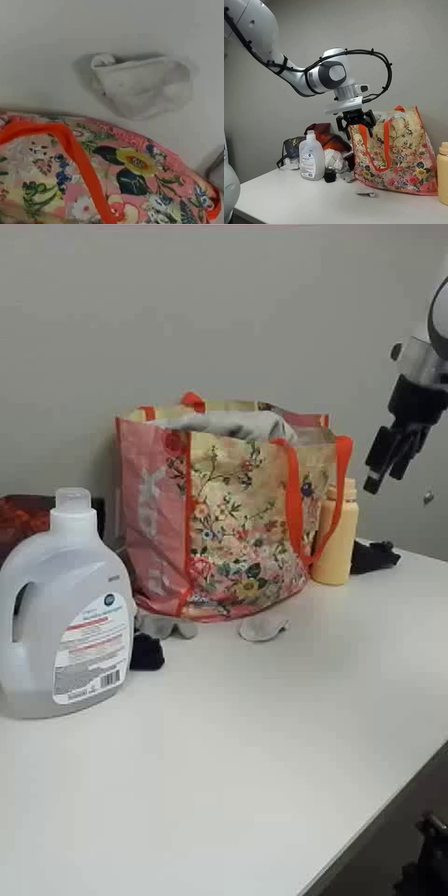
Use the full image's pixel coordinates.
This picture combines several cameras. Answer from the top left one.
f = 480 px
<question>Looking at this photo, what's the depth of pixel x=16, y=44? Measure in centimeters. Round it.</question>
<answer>~48 centimeters</answer>
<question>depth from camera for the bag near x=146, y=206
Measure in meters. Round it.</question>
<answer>~0.44 meters</answer>
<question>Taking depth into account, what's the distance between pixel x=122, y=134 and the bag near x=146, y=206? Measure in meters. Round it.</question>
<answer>~0.10 meters</answer>
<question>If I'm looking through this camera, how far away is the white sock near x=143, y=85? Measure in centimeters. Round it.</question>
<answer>~48 centimeters</answer>
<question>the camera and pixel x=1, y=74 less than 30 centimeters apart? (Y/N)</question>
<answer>N</answer>
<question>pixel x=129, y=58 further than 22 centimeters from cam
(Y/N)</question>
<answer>Y</answer>
